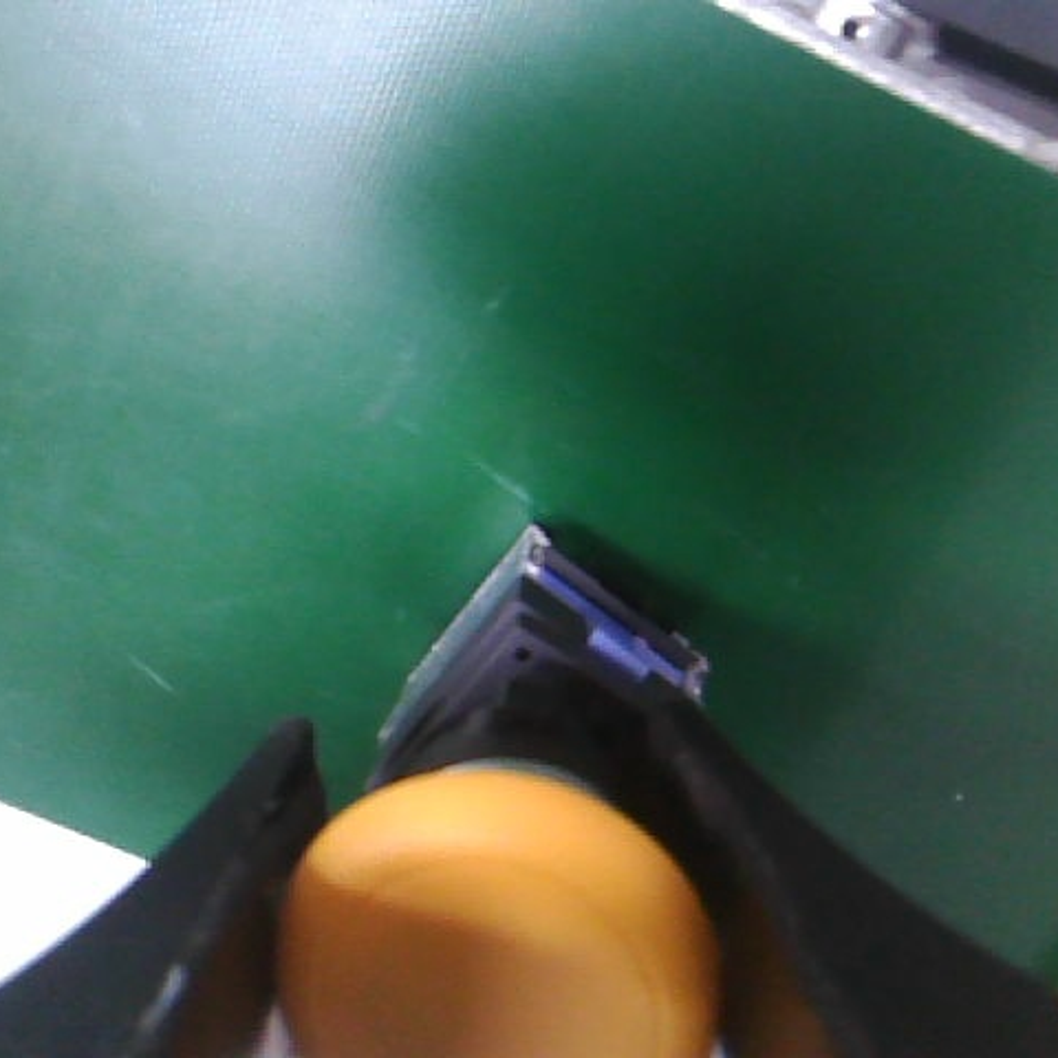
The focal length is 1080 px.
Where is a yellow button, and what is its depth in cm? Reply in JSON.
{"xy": [483, 913], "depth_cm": 8.1}
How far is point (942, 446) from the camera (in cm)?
15.1
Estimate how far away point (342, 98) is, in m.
0.141
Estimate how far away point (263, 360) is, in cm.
15.1
